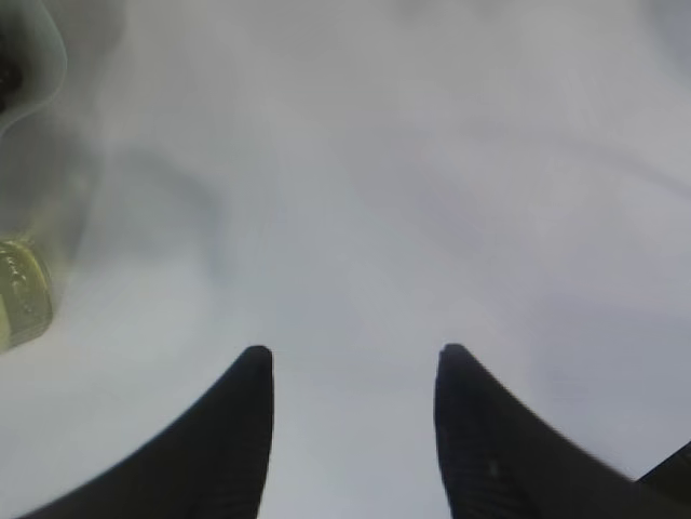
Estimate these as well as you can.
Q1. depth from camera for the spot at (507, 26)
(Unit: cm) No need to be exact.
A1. Around 33cm

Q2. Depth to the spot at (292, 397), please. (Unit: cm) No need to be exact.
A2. Around 33cm

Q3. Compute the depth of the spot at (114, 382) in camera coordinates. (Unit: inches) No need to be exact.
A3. Around 13in

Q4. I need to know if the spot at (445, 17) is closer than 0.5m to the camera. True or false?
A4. True

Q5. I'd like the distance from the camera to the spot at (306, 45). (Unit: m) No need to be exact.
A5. Around 0.32m

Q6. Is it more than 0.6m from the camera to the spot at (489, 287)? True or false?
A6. False

